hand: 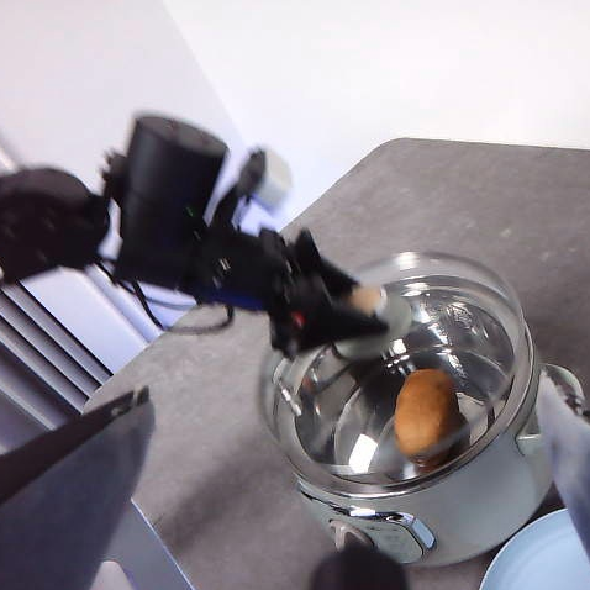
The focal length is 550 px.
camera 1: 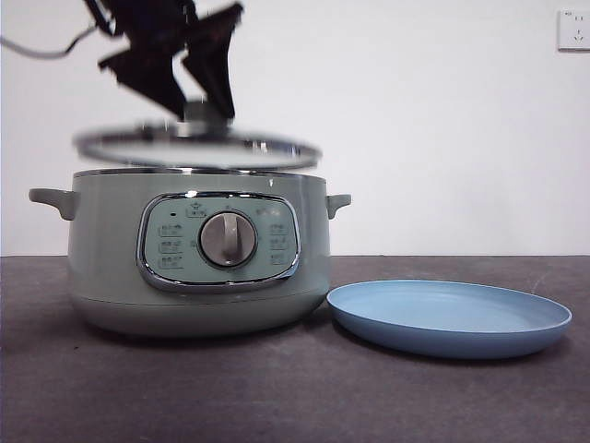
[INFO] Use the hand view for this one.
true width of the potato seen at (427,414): 6.2 centimeters
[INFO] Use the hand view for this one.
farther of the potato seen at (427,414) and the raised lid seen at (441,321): The raised lid
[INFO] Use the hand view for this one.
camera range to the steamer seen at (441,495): 40.3 centimeters
